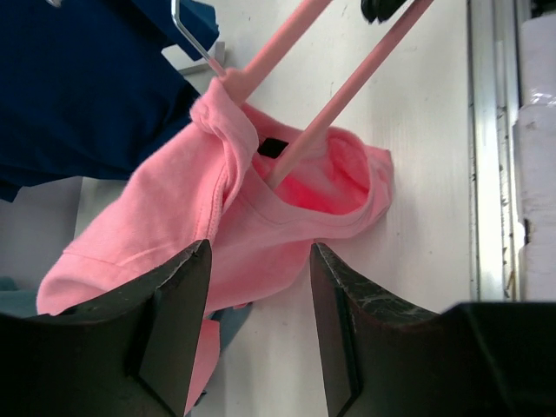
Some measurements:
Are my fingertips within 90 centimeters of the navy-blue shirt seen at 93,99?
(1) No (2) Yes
2
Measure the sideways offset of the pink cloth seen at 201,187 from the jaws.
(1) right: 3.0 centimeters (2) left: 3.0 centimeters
2
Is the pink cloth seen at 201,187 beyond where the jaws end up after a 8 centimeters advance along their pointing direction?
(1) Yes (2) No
2
